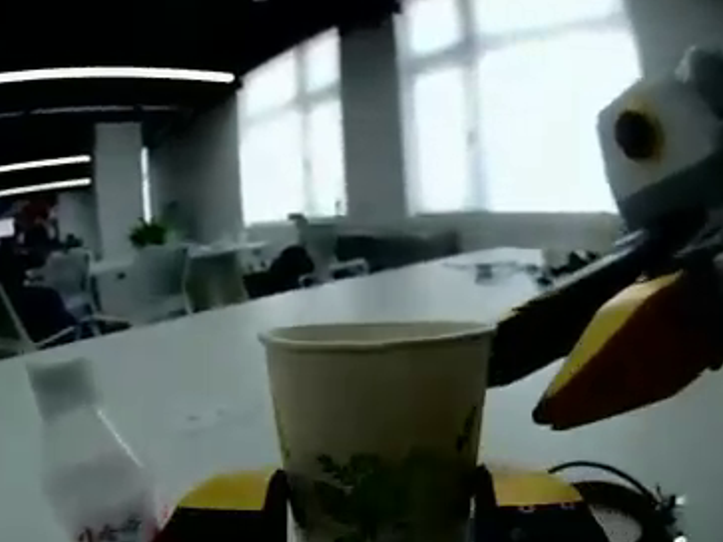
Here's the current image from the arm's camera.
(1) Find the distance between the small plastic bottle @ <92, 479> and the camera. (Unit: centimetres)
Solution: approx. 13.6 cm
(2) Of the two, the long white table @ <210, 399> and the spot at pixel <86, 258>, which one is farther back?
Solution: the spot at pixel <86, 258>
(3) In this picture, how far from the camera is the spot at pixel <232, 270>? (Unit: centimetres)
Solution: approx. 307.8 cm
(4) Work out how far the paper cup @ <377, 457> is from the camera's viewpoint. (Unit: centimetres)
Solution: approx. 8.7 cm
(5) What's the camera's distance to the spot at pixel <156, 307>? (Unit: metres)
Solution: approx. 2.313 m
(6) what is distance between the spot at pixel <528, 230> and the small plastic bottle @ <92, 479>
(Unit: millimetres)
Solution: approx. 2500 mm
